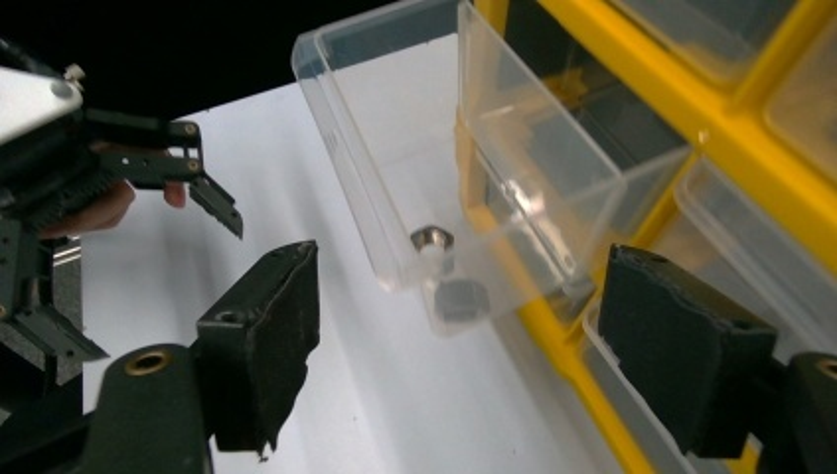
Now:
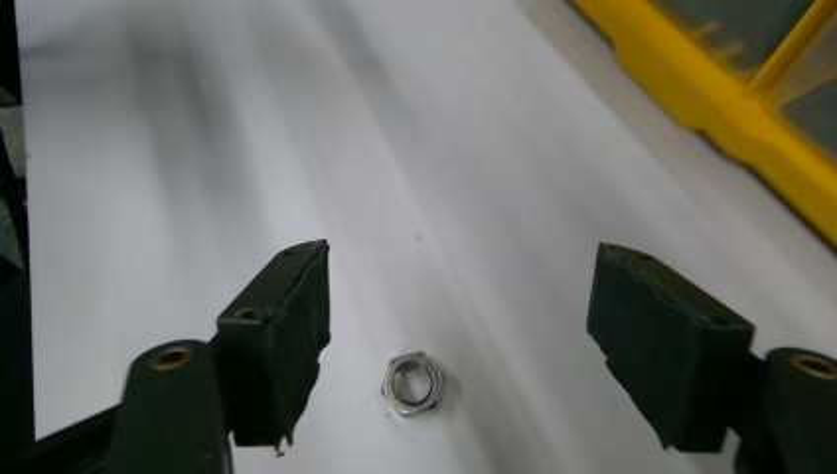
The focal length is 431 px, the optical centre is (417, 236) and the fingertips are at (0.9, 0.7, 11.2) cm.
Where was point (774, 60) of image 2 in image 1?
[583, 315]
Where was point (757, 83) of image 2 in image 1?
[571, 333]
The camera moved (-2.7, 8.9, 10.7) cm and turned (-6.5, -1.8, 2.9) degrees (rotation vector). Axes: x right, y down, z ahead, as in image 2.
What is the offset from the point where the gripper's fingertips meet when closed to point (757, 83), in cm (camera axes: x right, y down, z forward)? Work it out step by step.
Same point in image 1: (571, 333)
Lens distortion: small
Corrected for the turn = (571, 333) rotated by (6.5, 1.8, -2.9) degrees = (587, 275)
Disparity in y = 275 - 83 = 192 px
Pixels from centre = 275 - 236 = 39 px
Depth = (focal length * move down - pixels from centre * move ahead) / disparity = (431 * 8.9 - 39 * 10.7) / 192 = (3835.9 - 417.3) / 192 = 3418.6 / 192 = 17.8 cm
Right of the camera: about 14.2 cm
Down from the camera: about -6.4 cm
Offset = (right, down, depth) - fingertips = (14.2, -6.4, 17.8) - (0.9, 0.7, 11.2) = (13.3, -7.1, 6.6) cm
Would the fingertips close on that exact spot? no
